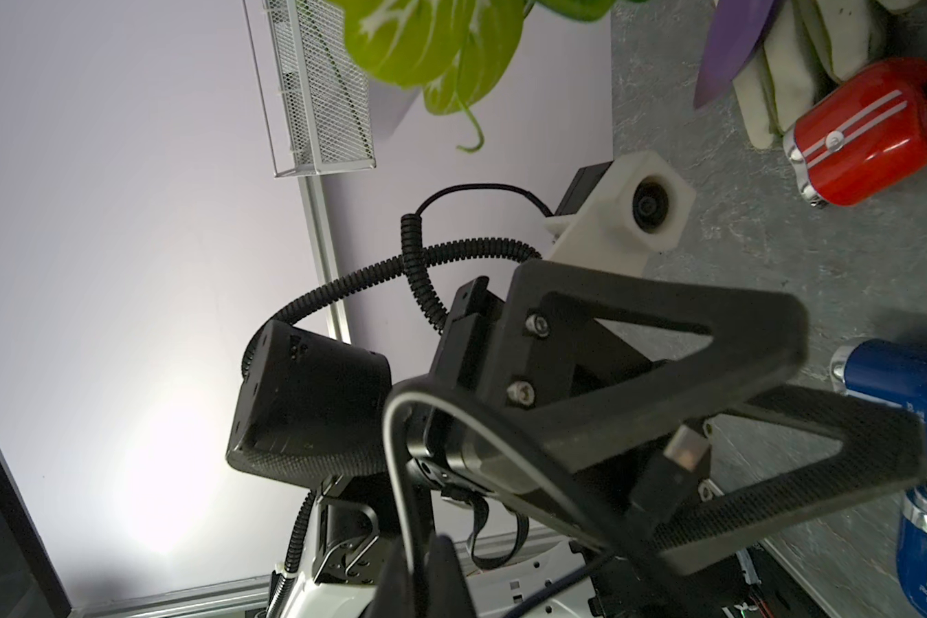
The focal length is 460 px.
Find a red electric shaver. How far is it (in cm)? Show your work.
Position in the image: (866, 130)
Endpoints: (843, 85), (899, 181)
Size in the image = sqrt((899 - 843)^2 + (181 - 85)^2) = 111 px
Physical size ≈ 5.3 cm
Distance = focal length * physical size / size in the image = 460 * 5.3 / 111 = 22.0 cm
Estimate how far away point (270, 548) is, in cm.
77.9
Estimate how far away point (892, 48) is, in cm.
23.9
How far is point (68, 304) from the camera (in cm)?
64.6
